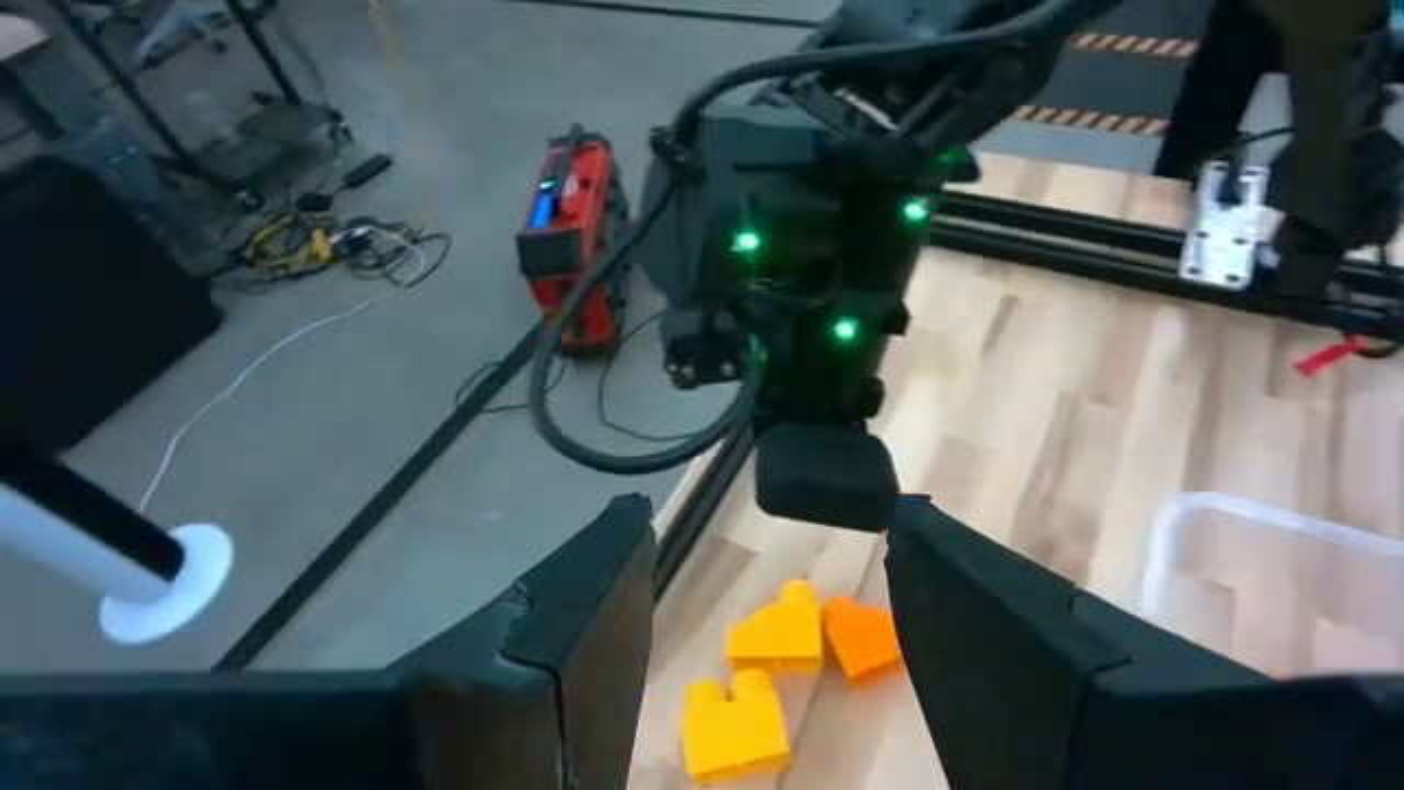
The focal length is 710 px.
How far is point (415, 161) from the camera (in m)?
2.797
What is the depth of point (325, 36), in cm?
383.9
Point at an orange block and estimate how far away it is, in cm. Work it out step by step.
Location: (861, 628)
Edges: (848, 598), (879, 675)
Apparent size = sqrt((879 - 848)^2 + (675 - 598)^2) = 83 px
Physical size ≈ 5.4 cm
Distance from the camera = focal length * physical size / apparent size = 710 * 5.4 / 83 = 46.2 cm
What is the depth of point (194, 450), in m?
1.960
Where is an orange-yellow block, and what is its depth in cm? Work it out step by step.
Location: (733, 727)
Edges: (684, 736), (781, 716)
Apparent size = sqrt((781 - 684)^2 + (736 - 716)^2) = 99 px
Physical size ≈ 6.2 cm
Distance from the camera = focal length * physical size / apparent size = 710 * 6.2 / 99 = 44.5 cm
